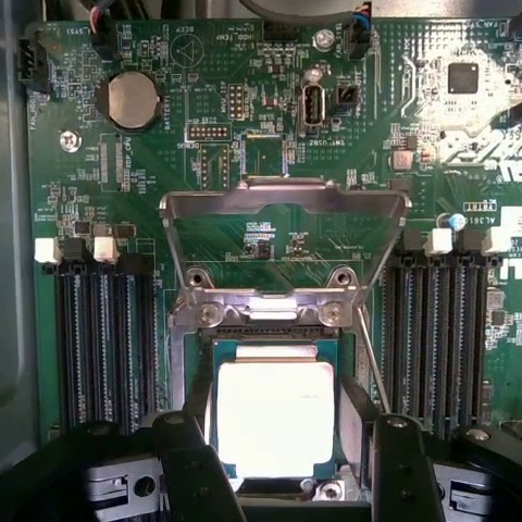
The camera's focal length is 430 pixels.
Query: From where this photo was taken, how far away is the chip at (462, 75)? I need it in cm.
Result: 15.6cm
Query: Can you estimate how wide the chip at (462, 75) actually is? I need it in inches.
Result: 0.4in
